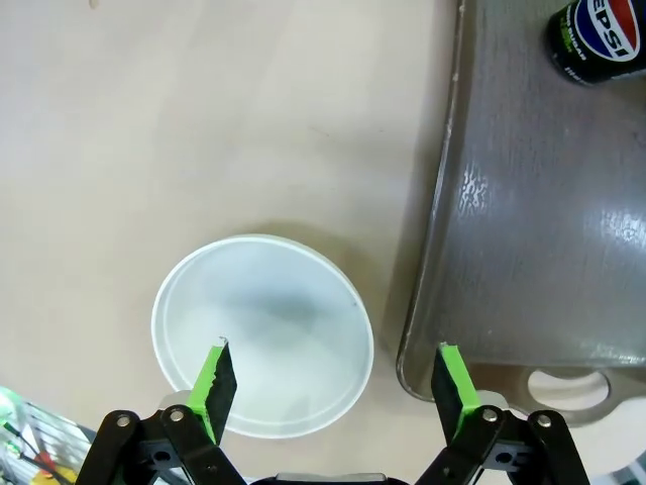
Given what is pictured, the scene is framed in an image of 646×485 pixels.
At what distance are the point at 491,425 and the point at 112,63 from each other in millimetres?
266

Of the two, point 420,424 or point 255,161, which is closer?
point 255,161

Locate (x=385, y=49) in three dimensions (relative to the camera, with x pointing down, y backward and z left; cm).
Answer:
(-11.1, -17.9, -3.3)

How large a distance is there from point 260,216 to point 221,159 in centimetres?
4.0

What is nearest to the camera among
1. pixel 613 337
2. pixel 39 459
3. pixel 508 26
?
pixel 508 26

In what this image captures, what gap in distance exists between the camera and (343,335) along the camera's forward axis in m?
0.220

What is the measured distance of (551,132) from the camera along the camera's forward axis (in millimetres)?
180

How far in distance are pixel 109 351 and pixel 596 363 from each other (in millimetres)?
368

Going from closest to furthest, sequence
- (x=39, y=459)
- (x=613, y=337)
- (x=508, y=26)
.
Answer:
(x=508, y=26) < (x=613, y=337) < (x=39, y=459)

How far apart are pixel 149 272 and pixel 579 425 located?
1.032ft

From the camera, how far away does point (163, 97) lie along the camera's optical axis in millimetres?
190

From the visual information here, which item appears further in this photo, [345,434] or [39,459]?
[39,459]

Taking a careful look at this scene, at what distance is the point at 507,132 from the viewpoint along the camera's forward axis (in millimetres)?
183

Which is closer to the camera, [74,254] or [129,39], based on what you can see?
[129,39]

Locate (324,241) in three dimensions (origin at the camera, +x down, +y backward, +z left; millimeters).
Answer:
(-5, -206, 0)

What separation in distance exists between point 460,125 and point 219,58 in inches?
5.55

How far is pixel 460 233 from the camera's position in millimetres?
198

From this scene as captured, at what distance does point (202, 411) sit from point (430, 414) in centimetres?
18.5

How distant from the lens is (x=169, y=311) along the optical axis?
0.588 ft

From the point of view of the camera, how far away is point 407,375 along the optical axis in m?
0.197

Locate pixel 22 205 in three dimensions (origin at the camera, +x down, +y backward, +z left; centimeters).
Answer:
(-3.4, -21.0, 23.0)

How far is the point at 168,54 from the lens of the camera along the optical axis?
183 millimetres

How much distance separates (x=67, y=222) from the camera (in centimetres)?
21.1
